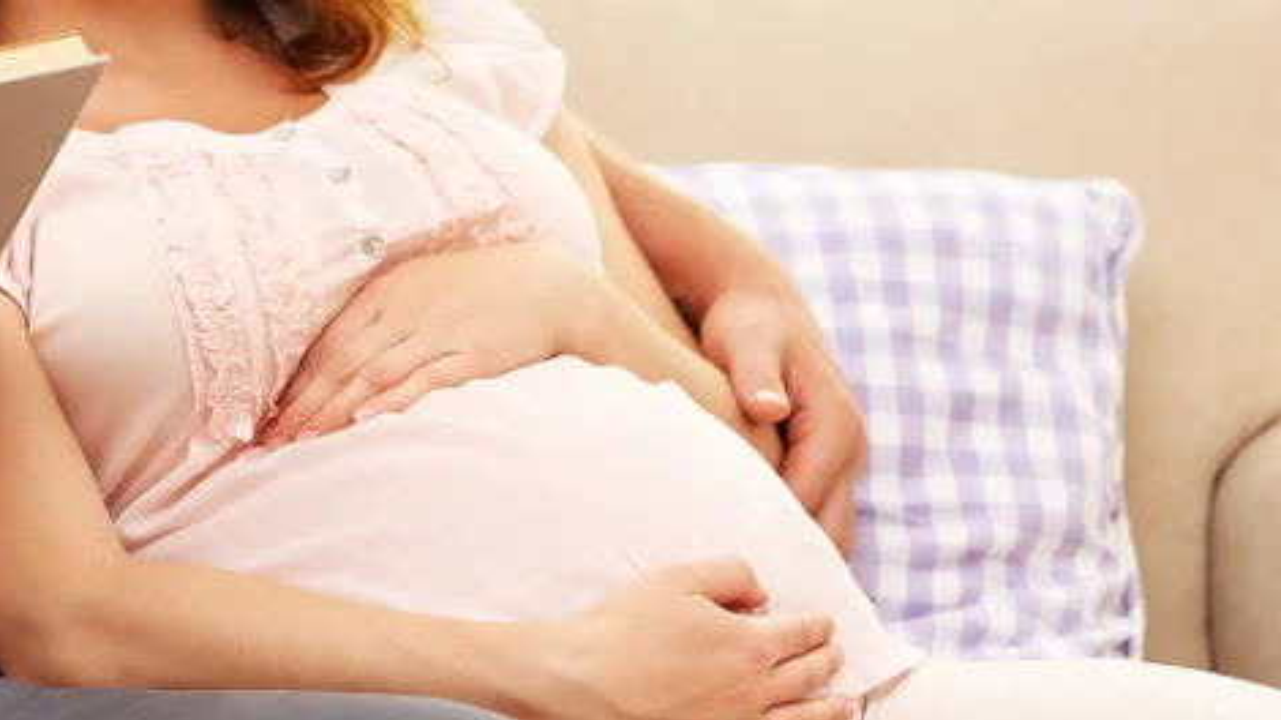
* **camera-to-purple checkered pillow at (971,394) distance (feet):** 8.1
